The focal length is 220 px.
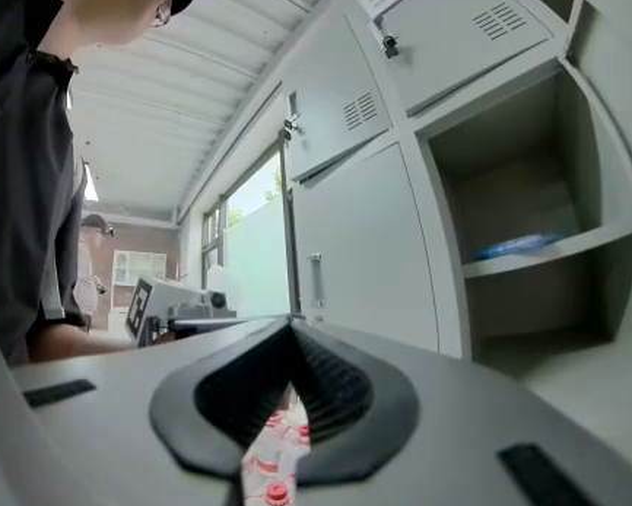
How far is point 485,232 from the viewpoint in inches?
20.95

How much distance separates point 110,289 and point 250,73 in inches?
163.91

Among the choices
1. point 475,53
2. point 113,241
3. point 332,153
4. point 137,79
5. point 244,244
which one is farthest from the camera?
point 113,241

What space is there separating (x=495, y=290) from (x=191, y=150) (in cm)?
300.3

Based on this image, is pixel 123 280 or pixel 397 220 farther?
pixel 123 280

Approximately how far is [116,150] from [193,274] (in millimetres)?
2261

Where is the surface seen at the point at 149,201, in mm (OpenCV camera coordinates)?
(-3028, -836, 3315)

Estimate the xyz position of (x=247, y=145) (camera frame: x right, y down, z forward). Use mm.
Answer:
(-692, -1079, 1979)

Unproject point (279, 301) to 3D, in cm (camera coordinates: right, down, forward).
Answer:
(-30.9, 41.9, 189.3)

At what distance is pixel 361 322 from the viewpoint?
377 millimetres

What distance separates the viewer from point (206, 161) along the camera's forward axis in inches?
97.13

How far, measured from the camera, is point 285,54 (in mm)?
1178

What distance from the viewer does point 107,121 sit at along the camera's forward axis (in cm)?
143.6

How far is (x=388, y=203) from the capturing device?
1.114ft

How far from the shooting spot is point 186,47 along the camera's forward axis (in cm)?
102.7

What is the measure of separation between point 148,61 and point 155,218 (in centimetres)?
326.4

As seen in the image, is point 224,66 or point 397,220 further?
point 224,66

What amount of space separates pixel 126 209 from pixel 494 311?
16.137 ft

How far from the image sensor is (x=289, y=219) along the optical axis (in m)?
1.70

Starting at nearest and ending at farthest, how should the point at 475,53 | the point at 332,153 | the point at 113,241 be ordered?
the point at 475,53
the point at 332,153
the point at 113,241

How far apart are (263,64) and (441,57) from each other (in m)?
1.78

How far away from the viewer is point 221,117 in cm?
185.9

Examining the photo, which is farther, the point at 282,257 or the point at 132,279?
the point at 132,279
